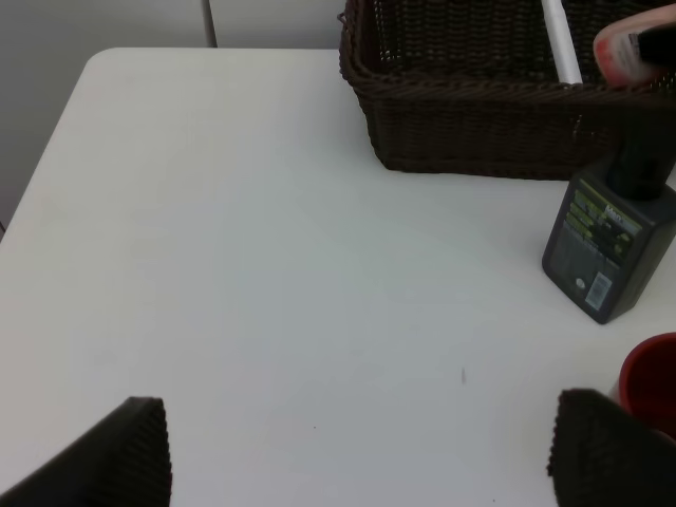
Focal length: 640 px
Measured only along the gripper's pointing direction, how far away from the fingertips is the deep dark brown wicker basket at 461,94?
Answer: Roughly 0.371m
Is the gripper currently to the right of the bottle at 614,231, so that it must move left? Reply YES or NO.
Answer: NO
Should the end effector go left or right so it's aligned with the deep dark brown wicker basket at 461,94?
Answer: Right
